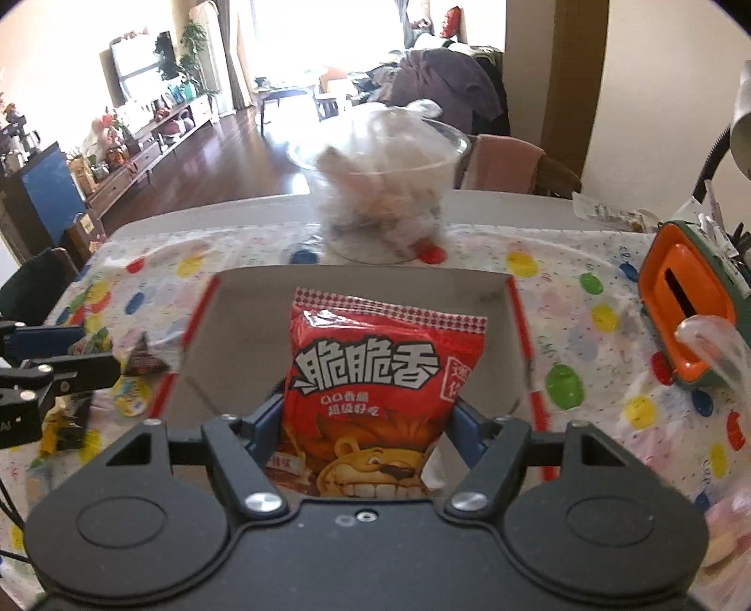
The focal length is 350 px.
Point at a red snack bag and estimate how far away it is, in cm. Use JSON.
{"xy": [376, 378], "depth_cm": 13.4}
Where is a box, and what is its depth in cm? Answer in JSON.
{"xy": [235, 344], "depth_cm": 36.5}
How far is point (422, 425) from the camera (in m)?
0.126
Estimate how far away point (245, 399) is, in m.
0.348
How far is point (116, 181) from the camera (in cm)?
213.7
